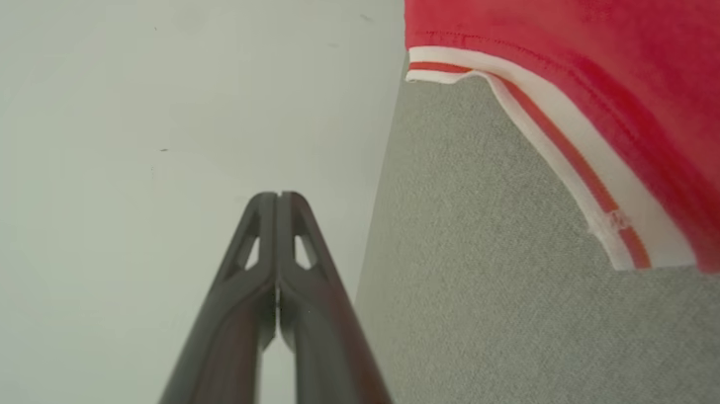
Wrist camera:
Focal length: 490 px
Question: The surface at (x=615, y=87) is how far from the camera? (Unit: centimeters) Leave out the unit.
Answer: 12.7

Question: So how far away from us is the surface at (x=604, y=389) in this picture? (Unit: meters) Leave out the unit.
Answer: 0.187

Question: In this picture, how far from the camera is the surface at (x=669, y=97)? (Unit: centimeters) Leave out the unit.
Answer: 11.6

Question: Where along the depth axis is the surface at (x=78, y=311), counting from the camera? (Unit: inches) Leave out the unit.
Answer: 27.7

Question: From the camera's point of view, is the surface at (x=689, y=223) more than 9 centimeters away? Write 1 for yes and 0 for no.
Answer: 1

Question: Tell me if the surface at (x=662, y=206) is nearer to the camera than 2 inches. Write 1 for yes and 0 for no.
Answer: 0

